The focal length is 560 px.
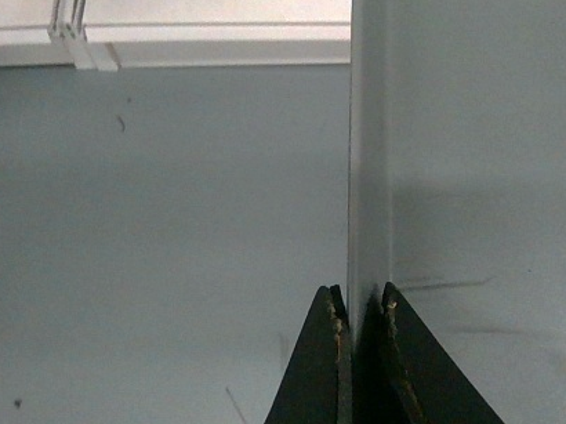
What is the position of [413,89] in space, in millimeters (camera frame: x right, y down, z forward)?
(27, -26, 116)

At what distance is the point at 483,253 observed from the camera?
106 mm

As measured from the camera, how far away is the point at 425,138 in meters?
0.112

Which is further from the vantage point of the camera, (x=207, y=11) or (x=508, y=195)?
(x=207, y=11)

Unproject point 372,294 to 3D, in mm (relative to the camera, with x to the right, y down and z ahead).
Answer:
(15, 14, 94)

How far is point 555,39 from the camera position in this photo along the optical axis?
0.394 feet

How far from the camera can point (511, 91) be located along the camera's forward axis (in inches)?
4.45

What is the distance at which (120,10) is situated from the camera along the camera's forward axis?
3.223ft

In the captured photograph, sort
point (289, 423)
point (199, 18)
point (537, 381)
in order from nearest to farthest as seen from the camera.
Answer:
point (289, 423) < point (537, 381) < point (199, 18)

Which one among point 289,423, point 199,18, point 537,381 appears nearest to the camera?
point 289,423

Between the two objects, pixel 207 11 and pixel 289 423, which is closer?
pixel 289 423

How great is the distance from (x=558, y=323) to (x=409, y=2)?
0.242ft

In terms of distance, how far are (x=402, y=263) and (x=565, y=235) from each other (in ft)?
0.108

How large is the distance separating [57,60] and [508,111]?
1.060 metres

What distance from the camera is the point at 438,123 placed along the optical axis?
11.0 cm

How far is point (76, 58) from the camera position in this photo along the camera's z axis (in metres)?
1.024

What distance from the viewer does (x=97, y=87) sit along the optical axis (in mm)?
1065

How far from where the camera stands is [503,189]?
10.9 centimetres

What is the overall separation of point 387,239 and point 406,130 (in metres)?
0.026

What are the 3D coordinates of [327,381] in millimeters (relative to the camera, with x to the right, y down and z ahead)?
(6, 22, 74)

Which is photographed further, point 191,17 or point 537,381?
point 191,17

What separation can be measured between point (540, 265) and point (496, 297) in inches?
0.42
